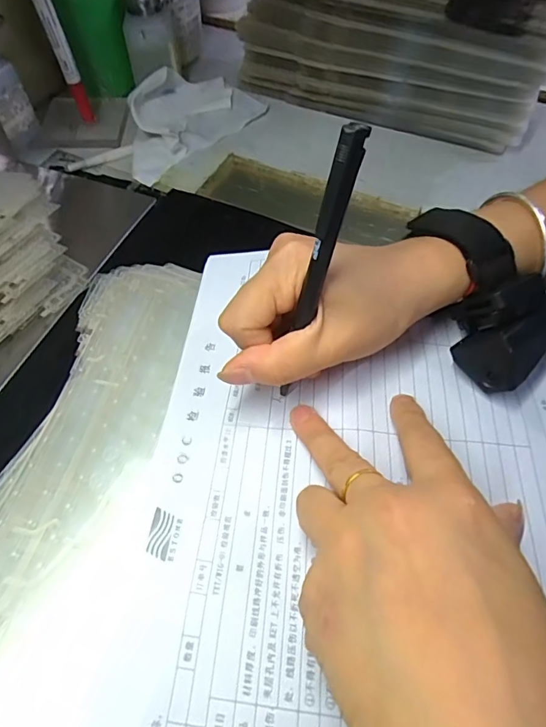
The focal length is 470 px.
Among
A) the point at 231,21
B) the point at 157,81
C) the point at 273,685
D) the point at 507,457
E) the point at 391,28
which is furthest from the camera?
the point at 231,21

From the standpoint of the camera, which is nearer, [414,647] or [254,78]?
[414,647]

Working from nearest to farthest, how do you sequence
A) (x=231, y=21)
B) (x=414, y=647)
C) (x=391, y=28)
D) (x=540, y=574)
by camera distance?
(x=414, y=647) < (x=540, y=574) < (x=391, y=28) < (x=231, y=21)

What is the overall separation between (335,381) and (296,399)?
2.3 centimetres

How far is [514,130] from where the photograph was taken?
46.9cm

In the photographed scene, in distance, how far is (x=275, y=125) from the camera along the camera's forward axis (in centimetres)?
52.4

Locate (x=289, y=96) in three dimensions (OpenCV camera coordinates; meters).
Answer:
(0.019, -0.315, 0.538)

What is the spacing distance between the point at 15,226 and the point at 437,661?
37.2 centimetres

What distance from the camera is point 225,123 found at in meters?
0.52

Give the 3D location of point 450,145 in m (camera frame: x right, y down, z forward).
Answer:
(0.190, -0.234, 0.497)

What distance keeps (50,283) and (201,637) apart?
0.30 meters

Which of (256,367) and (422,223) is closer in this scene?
(256,367)

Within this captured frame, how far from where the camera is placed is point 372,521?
0.516 ft

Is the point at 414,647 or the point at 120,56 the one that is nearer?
the point at 414,647

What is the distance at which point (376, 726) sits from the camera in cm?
12.1

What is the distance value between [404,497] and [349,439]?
0.07 meters

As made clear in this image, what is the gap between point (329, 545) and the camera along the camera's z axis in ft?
0.52

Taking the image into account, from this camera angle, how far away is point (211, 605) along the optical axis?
0.19m

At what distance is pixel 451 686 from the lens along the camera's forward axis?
11.7 cm

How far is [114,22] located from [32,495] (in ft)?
1.64

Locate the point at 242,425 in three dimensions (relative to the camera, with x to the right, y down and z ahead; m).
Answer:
(-0.016, 0.033, 0.245)

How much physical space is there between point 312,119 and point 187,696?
0.55m

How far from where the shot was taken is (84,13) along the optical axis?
0.47m
